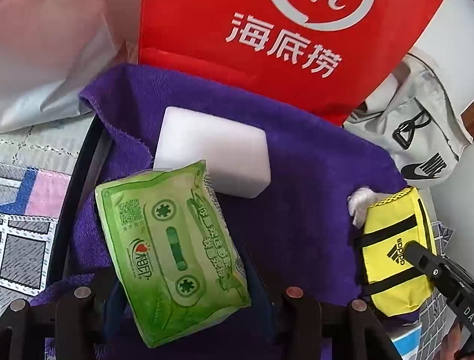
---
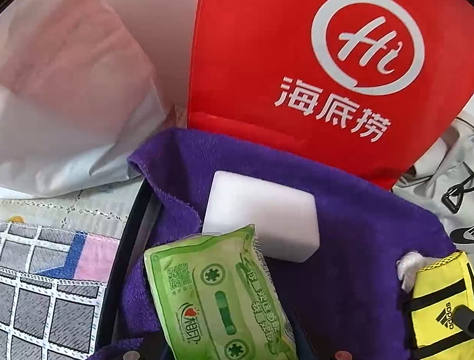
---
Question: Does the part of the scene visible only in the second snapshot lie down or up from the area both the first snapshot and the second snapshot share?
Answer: up

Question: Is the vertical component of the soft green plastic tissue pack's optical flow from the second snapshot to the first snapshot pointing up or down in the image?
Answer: up

